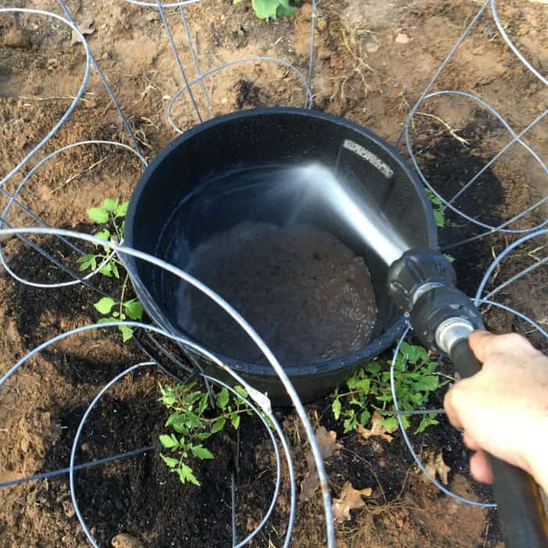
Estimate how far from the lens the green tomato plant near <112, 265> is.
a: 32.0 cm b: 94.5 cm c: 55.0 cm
b
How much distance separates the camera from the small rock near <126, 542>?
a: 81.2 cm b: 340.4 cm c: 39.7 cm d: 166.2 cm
a
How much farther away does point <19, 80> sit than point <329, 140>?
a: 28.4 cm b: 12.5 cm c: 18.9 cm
c
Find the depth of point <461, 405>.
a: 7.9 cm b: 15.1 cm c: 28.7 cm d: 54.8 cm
d
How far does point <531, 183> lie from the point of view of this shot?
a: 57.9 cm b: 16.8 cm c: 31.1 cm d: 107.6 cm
d
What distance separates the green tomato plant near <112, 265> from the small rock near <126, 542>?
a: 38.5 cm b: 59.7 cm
a
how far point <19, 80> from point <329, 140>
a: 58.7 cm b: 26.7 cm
a
